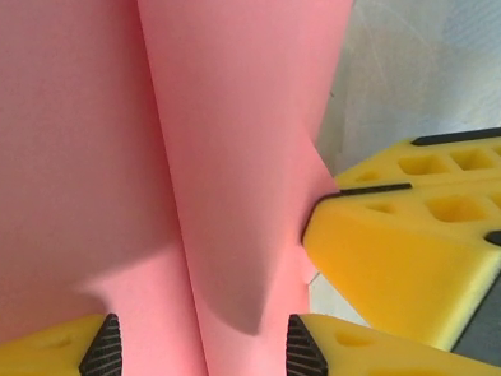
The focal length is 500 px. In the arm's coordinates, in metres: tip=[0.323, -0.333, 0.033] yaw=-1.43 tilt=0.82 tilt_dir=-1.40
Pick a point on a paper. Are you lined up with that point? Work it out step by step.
Paper: pixel (22, 172)
Going straight down, the gripper lands at: (155, 306)
Offset right in the image ≈ -0.023 m
Offset up in the image ≈ 0.039 m
Image right, in the arm's axes = (cos(yaw), sin(yaw)) = (cos(-1.43), sin(-1.43)) = (0.140, -0.990)
Image up, in the arm's axes = (-sin(yaw), cos(yaw)) = (0.990, 0.140)
Move = offset right · image right + offset up · image up = -0.023 · (0.140, -0.990) + 0.039 · (0.990, 0.140) = (0.035, 0.028) m
Goal = tip + move = (0.323, -0.333) + (0.035, 0.028) = (0.358, -0.305) m
Length of the move = √(0.035² + 0.028²) = 0.045 m
Lined up (within 0.02 m)? 0.045 ≥ 0.02, so no
